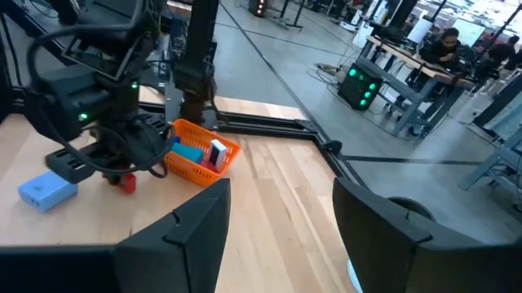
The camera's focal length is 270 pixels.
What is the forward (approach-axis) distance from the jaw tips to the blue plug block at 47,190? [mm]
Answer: approx. 237 millimeters
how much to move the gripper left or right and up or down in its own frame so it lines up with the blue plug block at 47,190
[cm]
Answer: left 31.9 centimeters / down 14.1 centimeters
